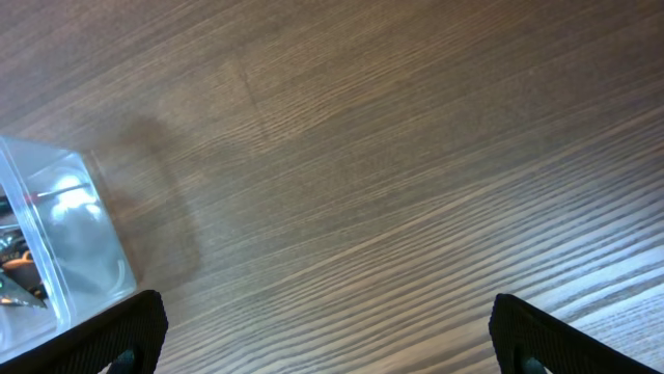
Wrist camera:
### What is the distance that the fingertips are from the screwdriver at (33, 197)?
It's 11 inches.

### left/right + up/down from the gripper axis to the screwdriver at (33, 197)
It's 9 inches left and 2 inches down.

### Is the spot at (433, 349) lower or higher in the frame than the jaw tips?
The spot at (433, 349) is lower in the frame.

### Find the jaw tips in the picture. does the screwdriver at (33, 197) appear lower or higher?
In the picture, the screwdriver at (33, 197) appears higher than the jaw tips.

